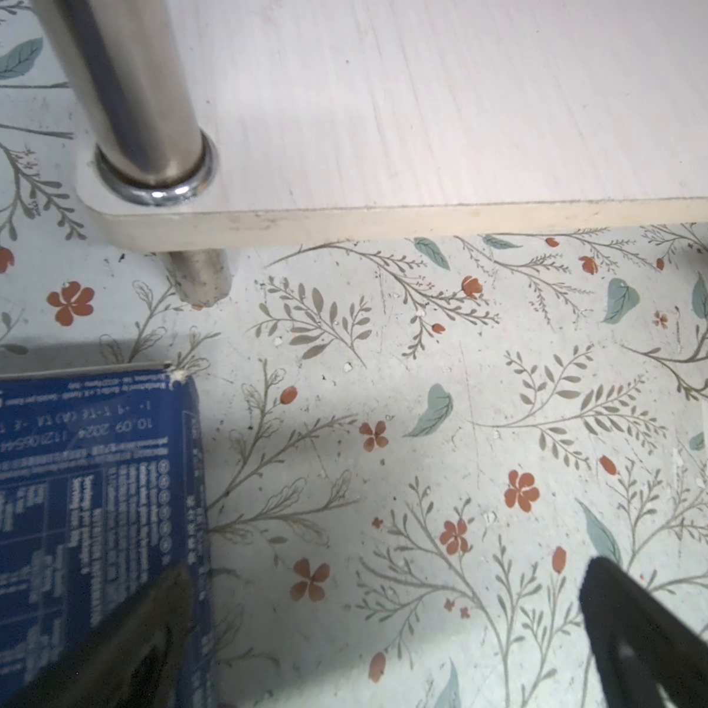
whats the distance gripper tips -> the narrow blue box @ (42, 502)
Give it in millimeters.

92

